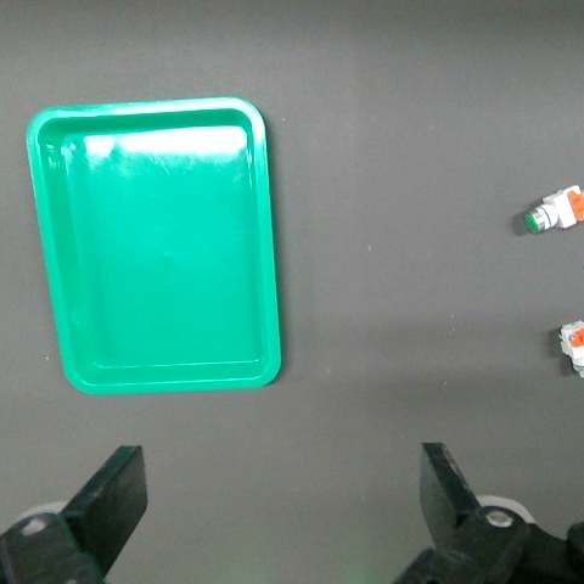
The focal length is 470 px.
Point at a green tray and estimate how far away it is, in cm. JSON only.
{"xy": [152, 191], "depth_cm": 55.0}
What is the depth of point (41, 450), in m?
0.617
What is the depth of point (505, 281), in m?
0.568
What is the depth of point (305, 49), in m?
0.519
